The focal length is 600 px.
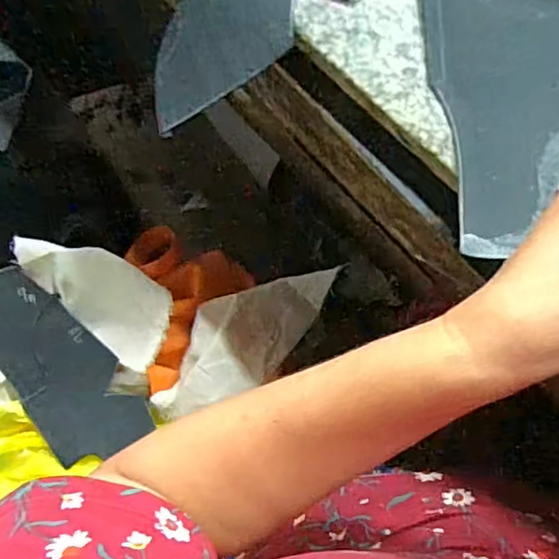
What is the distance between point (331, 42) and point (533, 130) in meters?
0.11

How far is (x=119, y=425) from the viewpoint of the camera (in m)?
0.53

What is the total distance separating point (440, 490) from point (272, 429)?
0.18m

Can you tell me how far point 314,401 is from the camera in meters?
0.26

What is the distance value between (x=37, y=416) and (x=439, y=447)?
0.35 metres

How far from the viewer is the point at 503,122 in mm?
315

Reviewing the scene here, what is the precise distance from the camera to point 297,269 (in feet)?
2.02

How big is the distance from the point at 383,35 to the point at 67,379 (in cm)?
37.6

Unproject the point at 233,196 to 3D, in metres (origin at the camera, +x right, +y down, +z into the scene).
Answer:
(-0.044, -0.070, 0.599)

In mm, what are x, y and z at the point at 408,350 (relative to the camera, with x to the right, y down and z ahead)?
(54, 32, 248)

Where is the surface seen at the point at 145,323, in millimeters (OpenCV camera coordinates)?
(-121, 46, 544)

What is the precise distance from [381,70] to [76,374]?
362mm

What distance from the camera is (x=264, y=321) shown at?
56.4 centimetres

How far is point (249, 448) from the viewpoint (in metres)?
0.28

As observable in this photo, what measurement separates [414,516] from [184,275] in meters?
0.32

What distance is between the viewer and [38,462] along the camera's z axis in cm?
52.4

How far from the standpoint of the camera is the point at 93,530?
9.02 inches

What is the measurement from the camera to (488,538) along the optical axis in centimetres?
34.6
